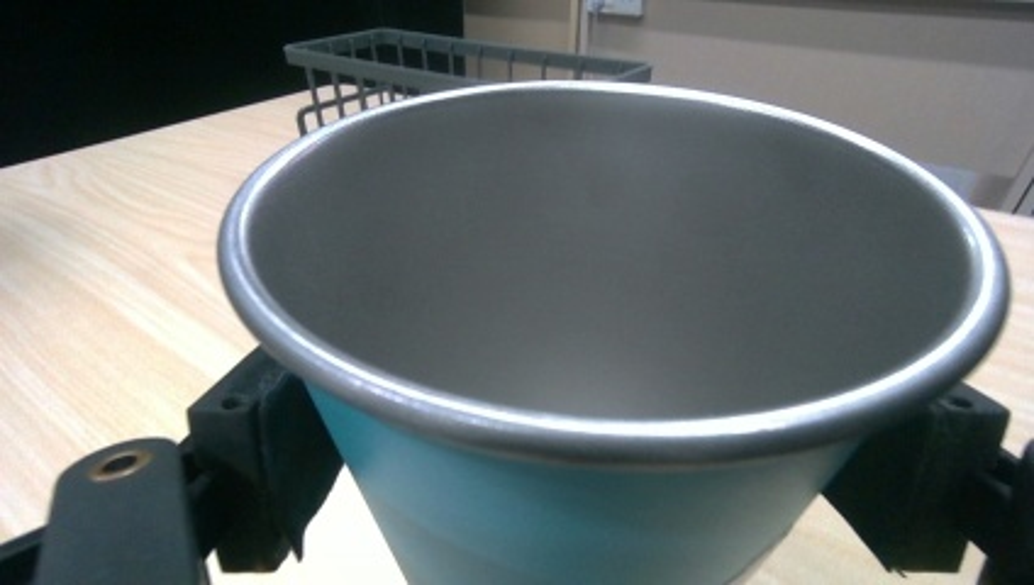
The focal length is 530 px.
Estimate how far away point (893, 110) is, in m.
1.349
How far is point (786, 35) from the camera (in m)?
1.397
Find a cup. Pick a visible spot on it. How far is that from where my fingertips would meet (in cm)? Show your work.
Where the fingertips would meet: pixel (558, 323), depth ~ 11.2 cm
Cup: pixel (610, 303), depth ~ 13.4 cm
Forward = object depth - fingertip depth = 13.4 - 11.2 = 2.2 cm
Right of the fingertips ~ 1.5 cm
Down from the fingertips ~ -0.4 cm
Total distance = sqrt(forward**2 + right**2 + down**2) = sqrt(2.2**2 + 1.5**2 + (-0.4)**2) = 2.7 cm
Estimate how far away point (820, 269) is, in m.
0.086
